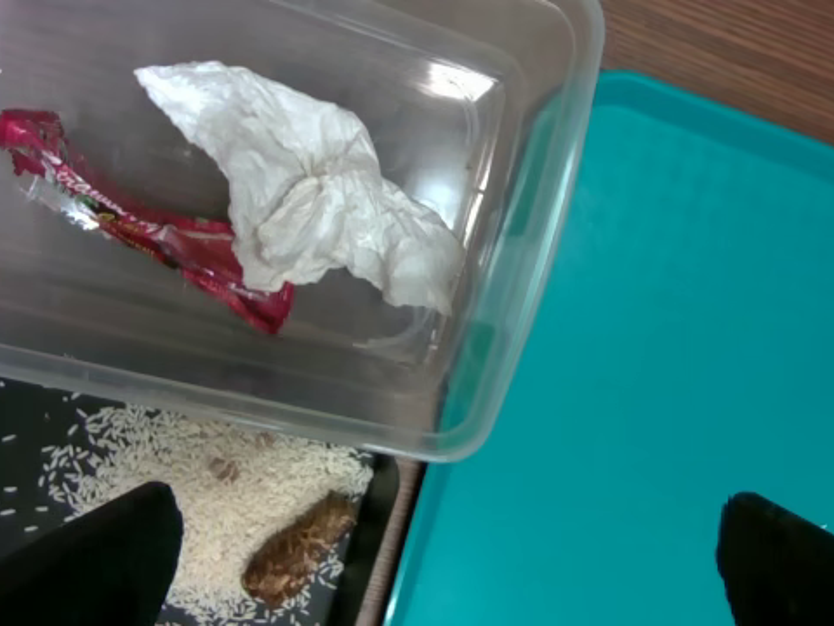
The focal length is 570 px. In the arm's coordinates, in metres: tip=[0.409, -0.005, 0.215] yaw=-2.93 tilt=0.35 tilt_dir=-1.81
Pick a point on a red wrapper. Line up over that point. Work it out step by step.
Red wrapper: pixel (190, 242)
Where the gripper would land: (386, 319)
Offset right in the image: about -0.090 m
Offset up in the image: about 0.041 m
Image right, in the arm's axes = (cos(yaw), sin(yaw)) = (cos(-2.93), sin(-2.93)) = (-0.978, -0.210)
Image up, in the arm's axes = (-sin(yaw), cos(yaw)) = (0.210, -0.978)
Move = offset right * image right + offset up * image up = -0.090 * (-0.978, -0.210) + 0.041 * (0.210, -0.978) = (0.097, -0.021) m
Target = tip + move = (0.409, -0.005) + (0.097, -0.021) = (0.506, -0.026) m
Length of the move = sqrt(0.097^2 + (-0.021)^2) = 0.099 m
Lined up before moving (within 0.02 m)? 0.099 >= 0.02, so no
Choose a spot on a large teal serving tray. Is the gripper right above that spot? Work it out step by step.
Large teal serving tray: pixel (772, 270)
Where the gripper would land: (386, 319)
Offset right in the image: about 0.232 m
Offset up in the image: about 0.028 m
Image right, in the arm's axes = (cos(yaw), sin(yaw)) = (cos(-2.93), sin(-2.93)) = (-0.978, -0.210)
Image up, in the arm's axes = (-sin(yaw), cos(yaw)) = (0.210, -0.978)
Move = offset right * image right + offset up * image up = 0.232 * (-0.978, -0.210) + 0.028 * (0.210, -0.978) = (-0.221, -0.076) m
Target = tip + move = (0.409, -0.005) + (-0.221, -0.076) = (0.188, -0.081) m
Length of the move = sqrt((-0.221)^2 + (-0.076)^2) = 0.234 m
Lined up (within 0.02 m)? 0.234 >= 0.02, so no
